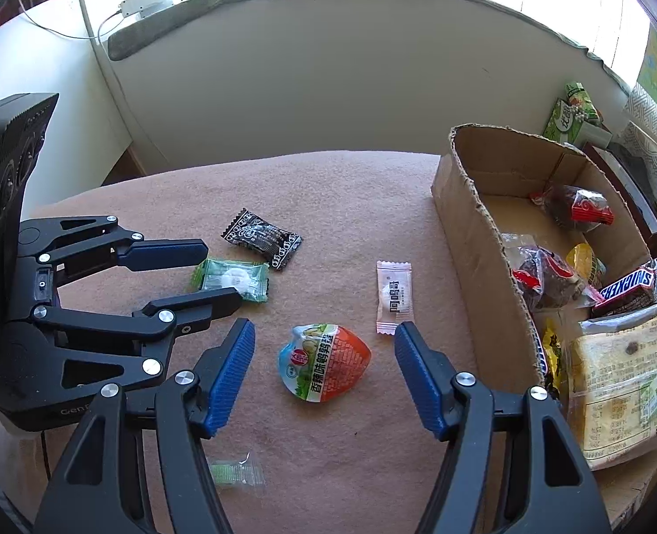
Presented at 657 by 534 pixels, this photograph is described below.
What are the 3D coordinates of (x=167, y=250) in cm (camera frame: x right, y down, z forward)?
(-9.6, -0.9, 14.1)

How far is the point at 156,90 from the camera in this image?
43.8cm

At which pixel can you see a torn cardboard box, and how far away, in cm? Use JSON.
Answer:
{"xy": [474, 224], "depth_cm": 11.8}

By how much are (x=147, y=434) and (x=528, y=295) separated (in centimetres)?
23.3

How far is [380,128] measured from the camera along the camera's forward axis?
1.933 ft

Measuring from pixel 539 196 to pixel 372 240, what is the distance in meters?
0.168

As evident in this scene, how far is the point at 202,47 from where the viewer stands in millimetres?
377

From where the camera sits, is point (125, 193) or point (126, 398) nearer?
point (126, 398)

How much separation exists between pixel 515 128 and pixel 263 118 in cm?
67.7

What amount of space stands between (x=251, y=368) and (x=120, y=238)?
107 mm

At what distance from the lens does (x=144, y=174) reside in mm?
648

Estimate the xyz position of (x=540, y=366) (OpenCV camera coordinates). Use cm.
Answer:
(7.5, 3.6, 6.8)

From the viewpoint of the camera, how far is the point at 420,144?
0.627 metres

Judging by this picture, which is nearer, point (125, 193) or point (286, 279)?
point (286, 279)

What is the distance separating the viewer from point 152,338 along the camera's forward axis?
3.60 inches

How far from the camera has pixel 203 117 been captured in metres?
0.526

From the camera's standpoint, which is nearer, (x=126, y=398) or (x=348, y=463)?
(x=126, y=398)

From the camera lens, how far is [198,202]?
0.684 feet
